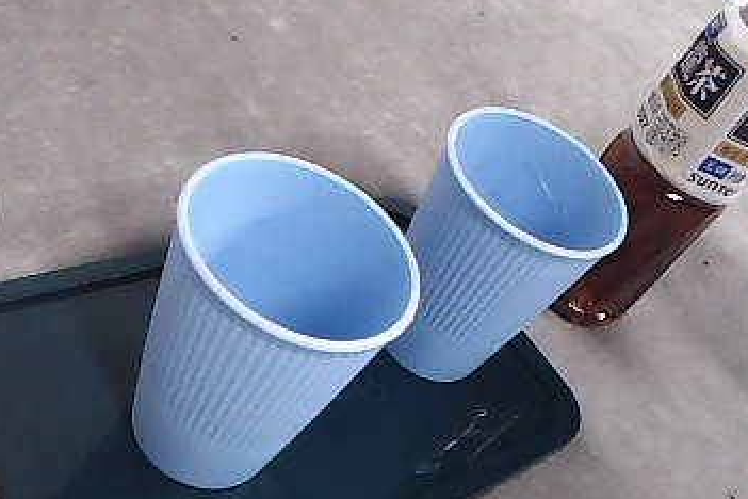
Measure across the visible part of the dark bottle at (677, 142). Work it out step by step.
Real size ≈ 6.2 cm
Opposite edges: (638, 109), (738, 193)
Size in pixels = √((738 - 638)² + (193 - 109)²) = 131 px
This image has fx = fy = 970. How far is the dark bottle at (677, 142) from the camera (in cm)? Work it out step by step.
Distance from the camera = focal length · real size / size in pixels = 970 · 6.2 / 131 = 45.9 cm
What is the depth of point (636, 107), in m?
0.722
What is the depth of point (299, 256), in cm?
35.6
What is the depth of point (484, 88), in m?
0.648
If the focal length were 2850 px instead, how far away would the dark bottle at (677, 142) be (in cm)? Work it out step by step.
Distance from the camera = focal length · real size / size in pixels = 2850 · 6.2 / 131 = 134.9 cm
